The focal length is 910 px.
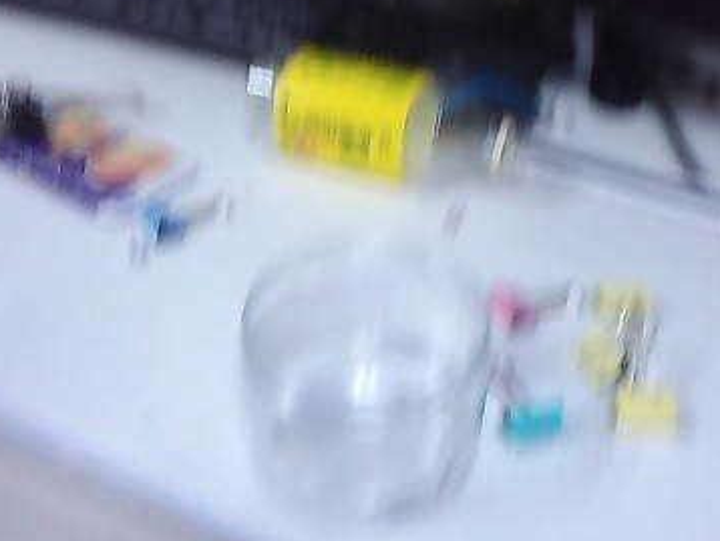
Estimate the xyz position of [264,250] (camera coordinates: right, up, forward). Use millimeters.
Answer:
(-51, 11, 494)

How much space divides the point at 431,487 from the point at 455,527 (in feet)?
0.067

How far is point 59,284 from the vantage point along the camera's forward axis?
1.538ft

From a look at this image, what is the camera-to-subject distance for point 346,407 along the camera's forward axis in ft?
1.334

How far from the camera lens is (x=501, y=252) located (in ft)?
1.635

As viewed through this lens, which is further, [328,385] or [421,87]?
[421,87]

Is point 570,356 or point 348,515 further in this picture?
point 570,356

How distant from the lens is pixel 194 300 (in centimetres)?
46.1

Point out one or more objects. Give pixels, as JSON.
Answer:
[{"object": "round transparent plastic box", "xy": [363, 383]}]

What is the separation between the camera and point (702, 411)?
1.338 feet

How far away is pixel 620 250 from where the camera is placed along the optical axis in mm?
501

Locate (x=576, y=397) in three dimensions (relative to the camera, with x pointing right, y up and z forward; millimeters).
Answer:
(98, -57, 412)

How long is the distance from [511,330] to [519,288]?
0.034m

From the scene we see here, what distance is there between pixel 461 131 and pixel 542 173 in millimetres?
57

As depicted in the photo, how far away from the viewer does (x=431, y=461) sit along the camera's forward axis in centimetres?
38.2

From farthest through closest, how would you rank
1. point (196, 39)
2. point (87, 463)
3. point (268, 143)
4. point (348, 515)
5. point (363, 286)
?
point (196, 39) > point (268, 143) > point (363, 286) > point (87, 463) > point (348, 515)

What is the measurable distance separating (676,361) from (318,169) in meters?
0.241

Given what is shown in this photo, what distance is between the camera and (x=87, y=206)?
20.41 inches
